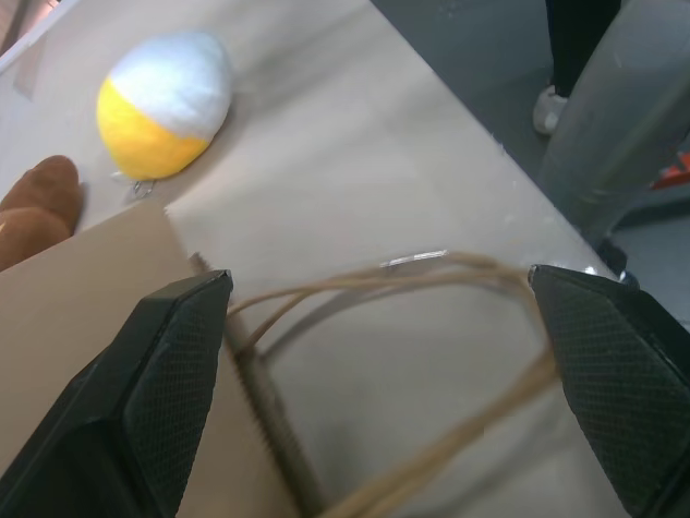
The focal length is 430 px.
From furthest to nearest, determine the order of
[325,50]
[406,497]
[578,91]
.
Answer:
[578,91]
[325,50]
[406,497]

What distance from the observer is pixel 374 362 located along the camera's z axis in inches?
5.38

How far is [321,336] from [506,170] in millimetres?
86

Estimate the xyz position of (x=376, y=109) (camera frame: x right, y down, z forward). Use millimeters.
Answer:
(14, -67, 192)

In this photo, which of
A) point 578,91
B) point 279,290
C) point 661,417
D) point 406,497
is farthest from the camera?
point 578,91

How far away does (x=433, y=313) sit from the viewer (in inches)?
5.32

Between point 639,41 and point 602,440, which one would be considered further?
point 639,41

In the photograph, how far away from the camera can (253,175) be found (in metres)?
0.21

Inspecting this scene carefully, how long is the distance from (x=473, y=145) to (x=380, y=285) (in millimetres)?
62

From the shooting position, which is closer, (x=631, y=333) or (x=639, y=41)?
(x=631, y=333)

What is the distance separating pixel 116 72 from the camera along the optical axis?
0.730 ft

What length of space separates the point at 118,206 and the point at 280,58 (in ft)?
0.44

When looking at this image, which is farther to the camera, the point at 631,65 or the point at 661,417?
the point at 631,65

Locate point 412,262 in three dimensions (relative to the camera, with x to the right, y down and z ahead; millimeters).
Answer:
(23, 1, 147)

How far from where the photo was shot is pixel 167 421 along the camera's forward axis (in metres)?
0.07

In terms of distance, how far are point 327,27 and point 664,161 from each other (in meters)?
0.30

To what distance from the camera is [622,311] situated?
7.1 cm

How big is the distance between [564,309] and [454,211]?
6.7cm

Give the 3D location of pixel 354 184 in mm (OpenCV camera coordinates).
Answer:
(4, -30, 177)

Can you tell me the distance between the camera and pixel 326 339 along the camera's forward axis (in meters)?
0.15

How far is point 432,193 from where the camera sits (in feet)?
0.51

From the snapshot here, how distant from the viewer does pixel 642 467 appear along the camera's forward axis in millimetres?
65

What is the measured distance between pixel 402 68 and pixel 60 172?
0.23m
